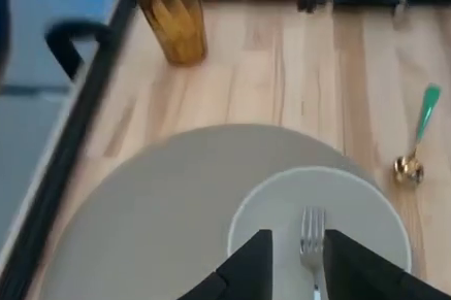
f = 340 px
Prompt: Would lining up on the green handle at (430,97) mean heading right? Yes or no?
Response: yes

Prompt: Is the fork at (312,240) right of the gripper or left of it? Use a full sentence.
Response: With the gripper as reference, the fork at (312,240) sits to the right.

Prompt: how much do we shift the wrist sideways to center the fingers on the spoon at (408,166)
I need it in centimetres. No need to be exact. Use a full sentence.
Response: Measured sideways from the fingers, the position of the spoon at (408,166) is 15 cm right.

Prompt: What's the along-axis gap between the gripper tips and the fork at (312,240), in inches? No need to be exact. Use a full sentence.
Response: In the gripper's forward direction, the gap from the tips to the fork at (312,240) measures 8 in.

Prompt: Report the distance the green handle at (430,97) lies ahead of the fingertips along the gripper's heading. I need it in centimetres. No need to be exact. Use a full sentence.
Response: The fingertips would draw even with the green handle at (430,97) after a forward move of 36 cm.

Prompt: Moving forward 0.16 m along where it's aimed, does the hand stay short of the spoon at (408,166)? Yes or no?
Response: yes

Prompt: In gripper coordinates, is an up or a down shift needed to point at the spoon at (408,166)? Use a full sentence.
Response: For pointing at the spoon at (408,166), the required vertical shift in the tool frame is down.

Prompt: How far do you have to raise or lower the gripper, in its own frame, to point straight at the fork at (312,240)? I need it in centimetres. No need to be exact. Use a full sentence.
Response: The gripper's vertical error to the fork at (312,240), expressed in its own frame, is 11 cm down.

